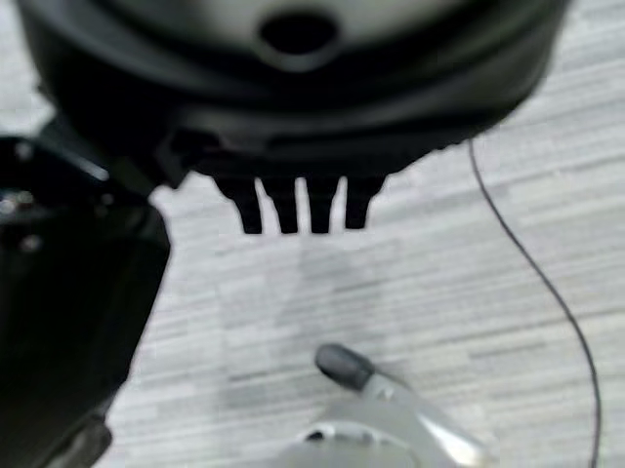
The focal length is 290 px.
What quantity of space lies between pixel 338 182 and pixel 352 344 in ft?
1.789

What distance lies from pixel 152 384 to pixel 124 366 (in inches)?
28.03

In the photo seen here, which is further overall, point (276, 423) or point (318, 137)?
point (276, 423)

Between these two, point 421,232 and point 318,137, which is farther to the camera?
point 421,232

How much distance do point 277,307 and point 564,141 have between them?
67.9 cm

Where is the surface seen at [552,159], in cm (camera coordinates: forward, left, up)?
(58.8, -48.3, 16.8)

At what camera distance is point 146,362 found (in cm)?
68.8

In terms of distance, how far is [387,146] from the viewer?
2.70 inches

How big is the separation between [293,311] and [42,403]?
0.566 meters

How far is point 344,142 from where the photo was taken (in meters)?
0.065

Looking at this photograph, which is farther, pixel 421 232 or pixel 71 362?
pixel 421 232

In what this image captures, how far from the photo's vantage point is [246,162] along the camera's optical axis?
7.3cm

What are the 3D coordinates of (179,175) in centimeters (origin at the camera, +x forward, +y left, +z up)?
(7.6, 3.4, 1.8)

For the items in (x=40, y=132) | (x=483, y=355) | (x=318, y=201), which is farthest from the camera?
(x=483, y=355)

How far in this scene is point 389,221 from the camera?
0.625 m

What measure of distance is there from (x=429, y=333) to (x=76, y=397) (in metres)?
0.589

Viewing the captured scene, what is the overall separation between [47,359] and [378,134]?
9.6 cm

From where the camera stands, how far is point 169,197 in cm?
76.6

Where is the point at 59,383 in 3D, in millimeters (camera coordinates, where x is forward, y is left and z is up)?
(77, 66, -37)

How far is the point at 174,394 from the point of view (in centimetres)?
65.7

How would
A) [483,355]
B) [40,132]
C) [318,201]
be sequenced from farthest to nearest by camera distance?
[483,355] > [318,201] > [40,132]

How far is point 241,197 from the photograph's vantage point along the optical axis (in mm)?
137

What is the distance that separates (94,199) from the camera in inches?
2.59
